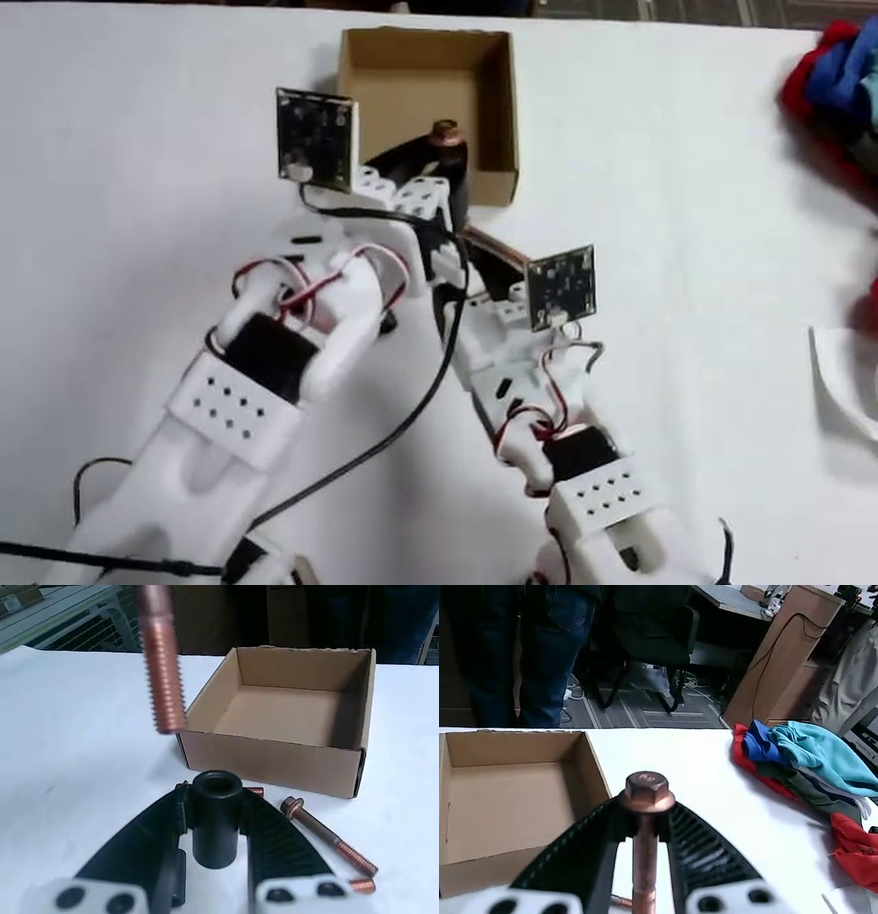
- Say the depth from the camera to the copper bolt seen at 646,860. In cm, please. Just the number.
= 13.4
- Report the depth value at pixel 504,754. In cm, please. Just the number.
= 40.1
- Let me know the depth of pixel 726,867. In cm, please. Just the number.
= 8.7
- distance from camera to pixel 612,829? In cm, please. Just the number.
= 11.0
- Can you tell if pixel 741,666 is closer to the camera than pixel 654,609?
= no
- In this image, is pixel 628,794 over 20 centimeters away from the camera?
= no
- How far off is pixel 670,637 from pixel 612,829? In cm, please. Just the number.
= 184.6
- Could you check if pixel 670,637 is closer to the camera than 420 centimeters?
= yes
